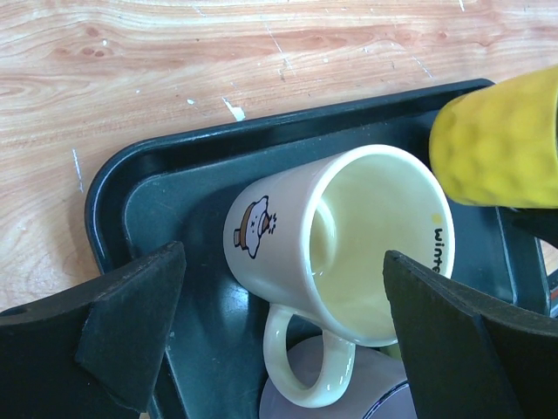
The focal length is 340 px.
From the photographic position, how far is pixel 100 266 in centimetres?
15.3

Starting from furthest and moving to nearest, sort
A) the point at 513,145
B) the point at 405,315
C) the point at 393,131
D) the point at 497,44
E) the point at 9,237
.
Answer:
the point at 497,44 → the point at 393,131 → the point at 513,145 → the point at 9,237 → the point at 405,315

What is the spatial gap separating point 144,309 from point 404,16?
0.292 meters

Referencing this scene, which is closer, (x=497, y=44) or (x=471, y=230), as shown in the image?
(x=471, y=230)

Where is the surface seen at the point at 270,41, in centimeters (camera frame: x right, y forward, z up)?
(-0.9, 22.1, 11.2)

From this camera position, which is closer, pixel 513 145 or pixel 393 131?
pixel 513 145

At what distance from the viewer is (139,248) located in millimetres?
181

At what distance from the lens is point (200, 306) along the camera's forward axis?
19.5cm

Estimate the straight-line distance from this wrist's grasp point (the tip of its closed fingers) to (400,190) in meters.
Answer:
0.064

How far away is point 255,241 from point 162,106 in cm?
9.7

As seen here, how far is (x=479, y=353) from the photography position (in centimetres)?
7.6

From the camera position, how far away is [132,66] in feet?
0.601

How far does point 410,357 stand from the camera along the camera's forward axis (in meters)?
0.116

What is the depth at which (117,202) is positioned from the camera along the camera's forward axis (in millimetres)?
172

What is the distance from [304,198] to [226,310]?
0.109m

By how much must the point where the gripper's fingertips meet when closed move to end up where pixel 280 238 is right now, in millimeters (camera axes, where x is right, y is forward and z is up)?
(-1, -16, 8)

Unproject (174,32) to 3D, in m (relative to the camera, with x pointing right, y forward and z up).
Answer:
(-0.063, 0.193, 0.103)

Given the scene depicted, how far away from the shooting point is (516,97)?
0.635ft

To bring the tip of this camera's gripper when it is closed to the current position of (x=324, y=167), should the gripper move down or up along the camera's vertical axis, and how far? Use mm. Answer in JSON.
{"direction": "up", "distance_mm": 35}

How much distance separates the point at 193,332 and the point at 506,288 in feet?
0.979

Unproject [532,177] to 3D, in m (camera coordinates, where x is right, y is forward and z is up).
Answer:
(0.138, 0.188, 0.020)

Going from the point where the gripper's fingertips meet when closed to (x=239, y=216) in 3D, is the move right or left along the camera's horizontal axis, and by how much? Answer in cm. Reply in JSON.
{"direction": "left", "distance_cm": 2.3}

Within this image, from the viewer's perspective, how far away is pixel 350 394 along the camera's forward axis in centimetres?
15.2

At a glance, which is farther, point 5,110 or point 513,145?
point 513,145

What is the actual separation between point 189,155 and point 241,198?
3.7 cm

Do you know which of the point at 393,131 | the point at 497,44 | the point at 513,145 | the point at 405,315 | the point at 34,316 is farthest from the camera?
the point at 497,44
